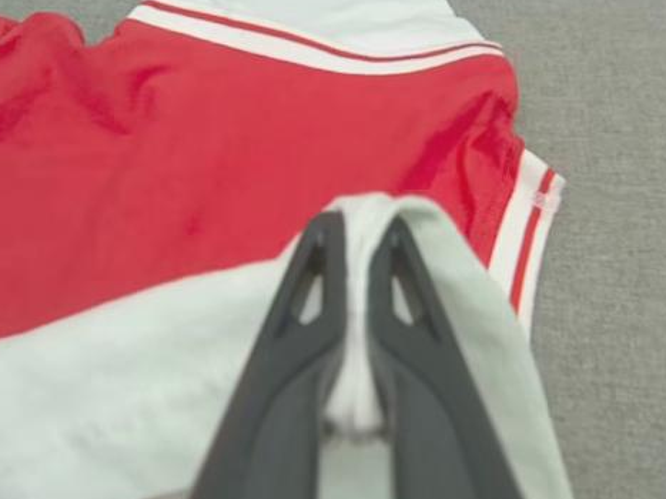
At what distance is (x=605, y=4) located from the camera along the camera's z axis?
313 millimetres

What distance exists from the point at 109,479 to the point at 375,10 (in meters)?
0.243

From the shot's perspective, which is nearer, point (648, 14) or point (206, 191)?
point (206, 191)

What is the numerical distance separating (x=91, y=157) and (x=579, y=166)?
7.16 inches

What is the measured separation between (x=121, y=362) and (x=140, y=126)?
15.3 cm

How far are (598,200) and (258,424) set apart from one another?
0.657 ft

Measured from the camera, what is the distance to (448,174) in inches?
9.60

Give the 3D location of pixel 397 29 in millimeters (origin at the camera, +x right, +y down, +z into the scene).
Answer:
(28, -97, 298)

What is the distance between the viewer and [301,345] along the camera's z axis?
0.081 metres

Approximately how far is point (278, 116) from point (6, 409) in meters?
0.157

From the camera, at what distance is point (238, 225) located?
9.44 inches

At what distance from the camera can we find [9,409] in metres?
0.137

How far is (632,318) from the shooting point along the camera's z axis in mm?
217

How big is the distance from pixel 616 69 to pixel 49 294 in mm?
233

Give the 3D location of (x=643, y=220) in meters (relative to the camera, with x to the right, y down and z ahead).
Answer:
(0.107, -0.010, 0.236)

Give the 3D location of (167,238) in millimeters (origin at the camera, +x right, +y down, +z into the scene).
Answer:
(-56, -4, 239)

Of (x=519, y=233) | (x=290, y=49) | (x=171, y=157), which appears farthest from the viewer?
(x=290, y=49)

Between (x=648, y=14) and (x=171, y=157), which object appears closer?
(x=171, y=157)

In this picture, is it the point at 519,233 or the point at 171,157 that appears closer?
the point at 519,233

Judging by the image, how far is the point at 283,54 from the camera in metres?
0.282

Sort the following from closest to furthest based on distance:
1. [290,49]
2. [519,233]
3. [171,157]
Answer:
[519,233]
[171,157]
[290,49]

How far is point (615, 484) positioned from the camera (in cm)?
19.3

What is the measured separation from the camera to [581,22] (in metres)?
0.303
